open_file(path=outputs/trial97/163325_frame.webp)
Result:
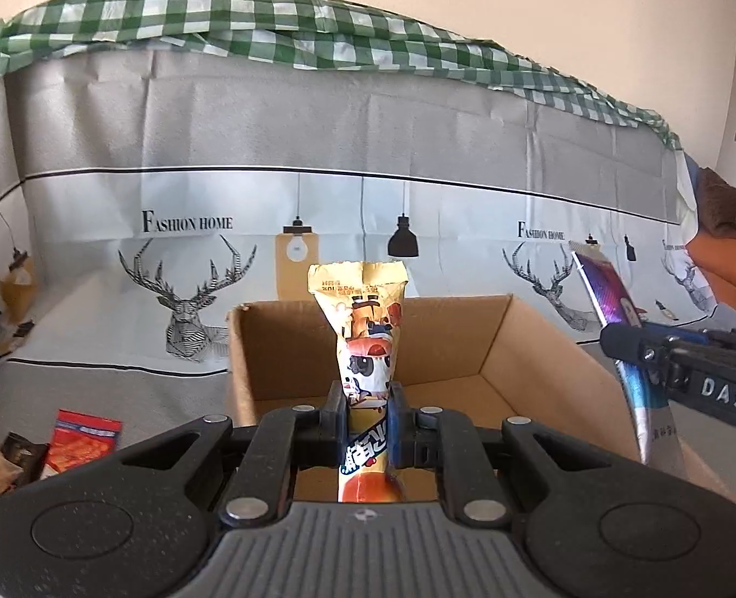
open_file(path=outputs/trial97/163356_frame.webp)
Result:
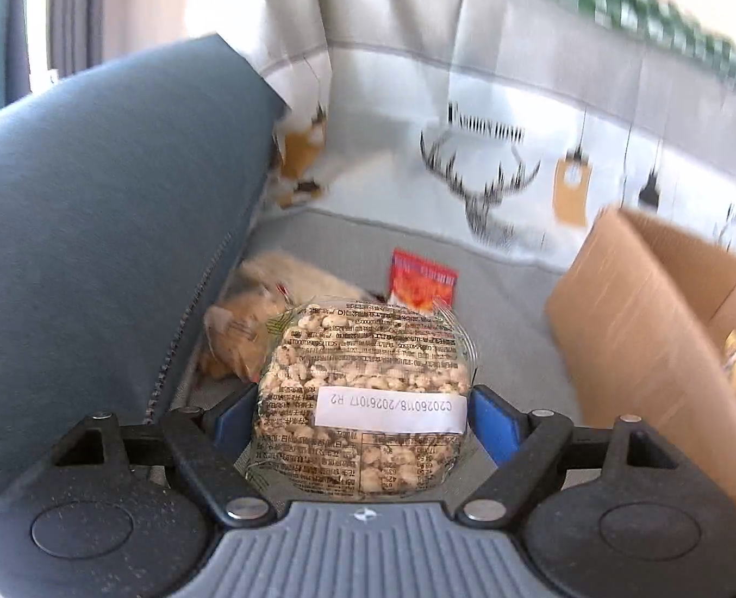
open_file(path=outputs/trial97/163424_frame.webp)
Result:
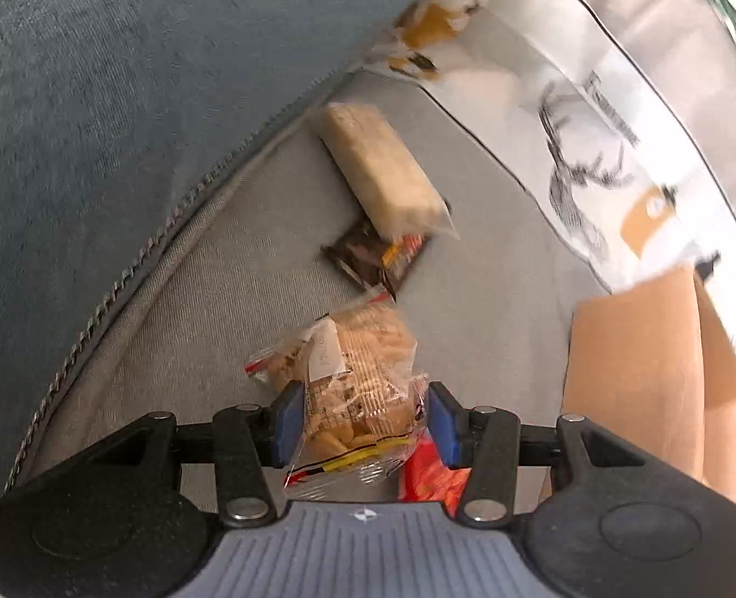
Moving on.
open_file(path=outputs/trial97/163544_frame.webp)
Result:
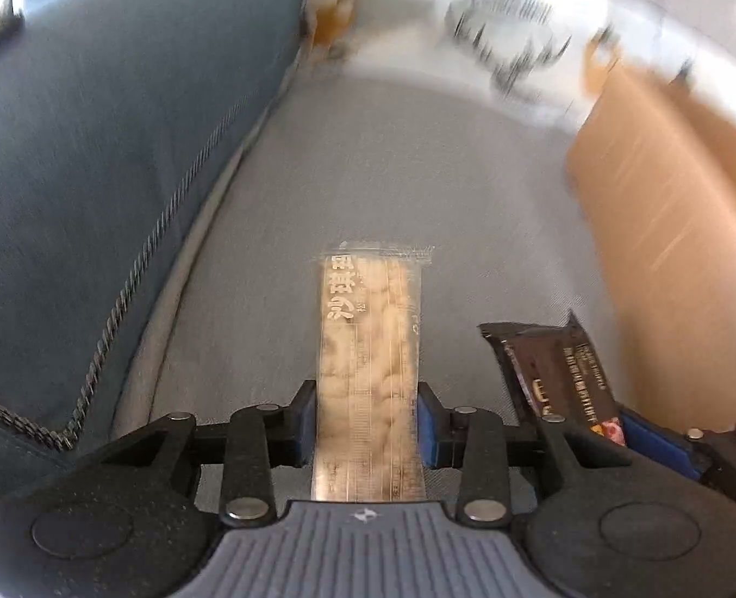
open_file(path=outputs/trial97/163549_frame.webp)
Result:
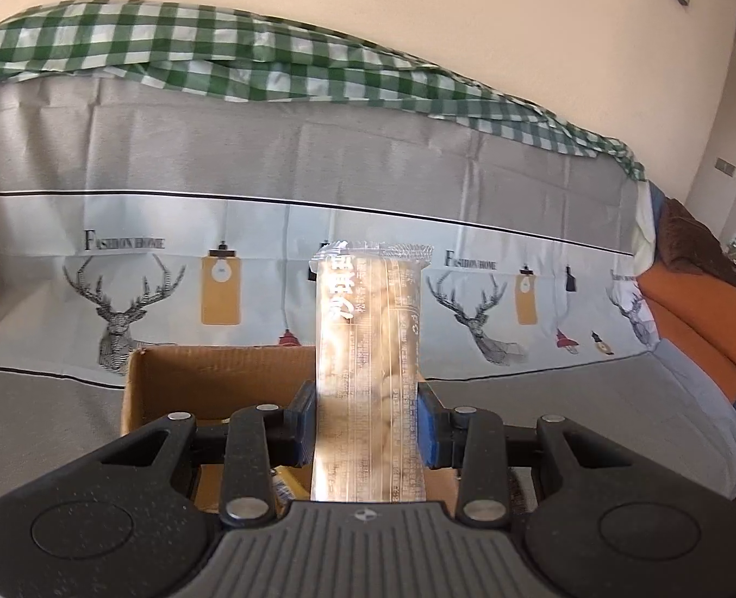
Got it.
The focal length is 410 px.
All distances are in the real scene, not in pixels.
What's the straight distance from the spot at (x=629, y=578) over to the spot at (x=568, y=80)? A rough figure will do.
1.15 meters
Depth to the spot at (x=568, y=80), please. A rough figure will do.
0.87 meters
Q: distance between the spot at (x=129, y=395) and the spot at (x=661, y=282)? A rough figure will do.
1.34 meters
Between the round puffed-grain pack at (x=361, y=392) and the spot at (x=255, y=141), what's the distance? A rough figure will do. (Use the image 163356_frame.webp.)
0.31 meters
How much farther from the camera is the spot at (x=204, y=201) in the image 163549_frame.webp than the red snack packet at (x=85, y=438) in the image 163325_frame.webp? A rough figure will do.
0.28 meters
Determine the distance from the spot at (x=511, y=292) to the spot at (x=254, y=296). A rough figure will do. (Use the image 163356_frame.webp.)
0.26 meters
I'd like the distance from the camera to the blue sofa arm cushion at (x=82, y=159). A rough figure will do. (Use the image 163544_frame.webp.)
0.14 meters
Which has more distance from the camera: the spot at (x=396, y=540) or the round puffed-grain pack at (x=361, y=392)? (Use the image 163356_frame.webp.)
the round puffed-grain pack at (x=361, y=392)
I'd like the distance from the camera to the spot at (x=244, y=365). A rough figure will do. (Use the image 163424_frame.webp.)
0.20 meters
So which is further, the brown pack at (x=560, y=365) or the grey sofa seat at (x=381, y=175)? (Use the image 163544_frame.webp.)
the grey sofa seat
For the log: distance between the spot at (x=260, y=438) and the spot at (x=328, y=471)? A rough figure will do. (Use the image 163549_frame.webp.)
0.05 meters
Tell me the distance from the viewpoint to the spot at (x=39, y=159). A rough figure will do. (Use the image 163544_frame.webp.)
0.12 meters
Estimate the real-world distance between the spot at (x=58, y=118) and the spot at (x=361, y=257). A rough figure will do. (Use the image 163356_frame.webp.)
0.28 meters
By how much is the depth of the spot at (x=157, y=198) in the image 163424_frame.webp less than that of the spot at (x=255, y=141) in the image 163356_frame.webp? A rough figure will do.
0.23 meters
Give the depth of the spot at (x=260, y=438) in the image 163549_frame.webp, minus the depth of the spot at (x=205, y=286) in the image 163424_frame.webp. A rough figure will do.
-0.12 meters
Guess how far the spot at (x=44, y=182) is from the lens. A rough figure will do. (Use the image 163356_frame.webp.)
0.12 meters
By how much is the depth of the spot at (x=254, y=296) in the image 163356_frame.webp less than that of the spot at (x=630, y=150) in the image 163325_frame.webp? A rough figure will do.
0.58 meters
